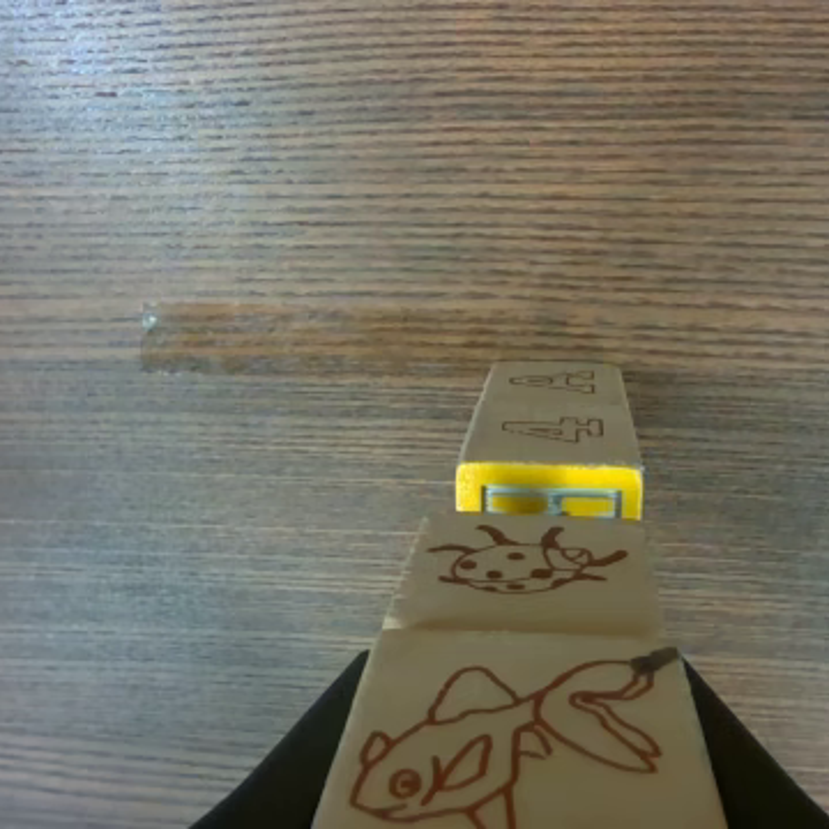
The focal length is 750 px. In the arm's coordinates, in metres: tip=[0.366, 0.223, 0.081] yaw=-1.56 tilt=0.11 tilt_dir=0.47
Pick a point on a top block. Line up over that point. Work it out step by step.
Top block: at (553, 459)
Where the gripper would land: (542, 433)
Error right in the image ≈ 0.003 m
Error up in the image ≈ 0.019 m (as if seen from straight overhead; perspective puts the point's pixel below the landing spot)
Image right, in the arm's axes = (cos(yaw), sin(yaw)) = (cos(-1.56), sin(-1.56)) = (0.011, -1.000)
Image up, in the arm's axes = (-sin(yaw), cos(yaw)) = (1.000, 0.011)
Move = error right · image right + error up · image up = 0.003 · (0.011, -1.000) + 0.019 · (1.000, 0.011) = (0.019, -0.003) m
New position = tip + move = (0.366, 0.223) + (0.019, -0.003) = (0.385, 0.220) m
Distance to move = √(0.019² + (-0.003)²) = 0.019 m
Lined up already (within 0.02 m)? 0.019 < 0.02, so yes
